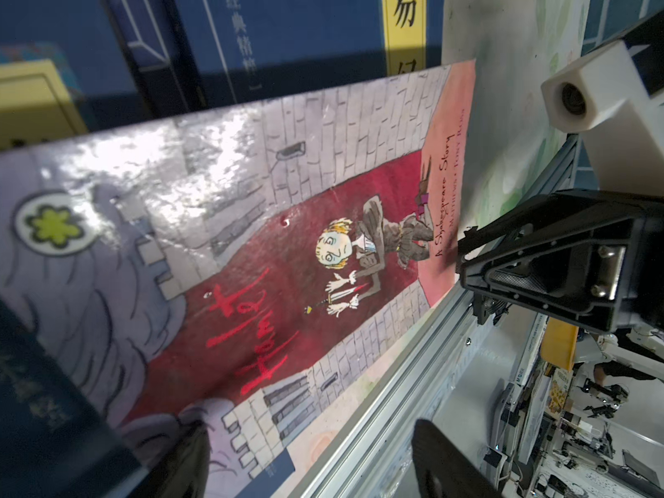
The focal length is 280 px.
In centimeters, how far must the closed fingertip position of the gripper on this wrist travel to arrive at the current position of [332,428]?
11.8

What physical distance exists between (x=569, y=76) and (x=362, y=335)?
0.15m

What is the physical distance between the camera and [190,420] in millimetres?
87

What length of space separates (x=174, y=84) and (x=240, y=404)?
10.0 centimetres

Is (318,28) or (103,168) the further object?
(318,28)

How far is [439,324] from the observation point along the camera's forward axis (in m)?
0.28

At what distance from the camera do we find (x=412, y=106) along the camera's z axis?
0.413 ft

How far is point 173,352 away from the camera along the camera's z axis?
0.08 metres

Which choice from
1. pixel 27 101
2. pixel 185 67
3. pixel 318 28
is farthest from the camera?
pixel 318 28

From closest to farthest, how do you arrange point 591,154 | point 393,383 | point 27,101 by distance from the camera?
point 27,101
point 591,154
point 393,383

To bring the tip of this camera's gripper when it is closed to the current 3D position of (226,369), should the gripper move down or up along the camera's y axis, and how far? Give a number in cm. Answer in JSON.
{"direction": "up", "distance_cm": 1.8}

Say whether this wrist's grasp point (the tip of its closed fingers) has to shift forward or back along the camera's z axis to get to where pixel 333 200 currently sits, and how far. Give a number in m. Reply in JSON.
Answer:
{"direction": "forward", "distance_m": 0.021}

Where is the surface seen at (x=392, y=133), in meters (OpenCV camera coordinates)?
(0.025, -0.044, 0.123)

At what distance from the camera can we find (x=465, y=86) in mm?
150

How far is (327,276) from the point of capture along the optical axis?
0.388ft

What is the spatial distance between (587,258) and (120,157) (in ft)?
0.67

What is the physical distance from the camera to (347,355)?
0.14 m

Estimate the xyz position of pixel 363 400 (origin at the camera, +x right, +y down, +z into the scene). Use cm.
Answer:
(2.4, 11.2, 21.4)

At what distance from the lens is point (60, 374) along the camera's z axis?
6.3 centimetres

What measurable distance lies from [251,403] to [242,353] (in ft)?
0.07

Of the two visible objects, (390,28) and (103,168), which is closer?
(103,168)

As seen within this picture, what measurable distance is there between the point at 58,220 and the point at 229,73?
5.7 centimetres

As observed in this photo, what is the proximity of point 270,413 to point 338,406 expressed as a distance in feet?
0.30

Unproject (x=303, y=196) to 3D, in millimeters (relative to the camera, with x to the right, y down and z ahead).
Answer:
(-11, -17, 100)

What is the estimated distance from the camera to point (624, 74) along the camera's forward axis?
141 millimetres

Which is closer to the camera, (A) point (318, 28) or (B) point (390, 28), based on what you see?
(A) point (318, 28)

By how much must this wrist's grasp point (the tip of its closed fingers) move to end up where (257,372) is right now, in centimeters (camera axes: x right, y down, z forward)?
(-2.1, -1.4, 1.4)
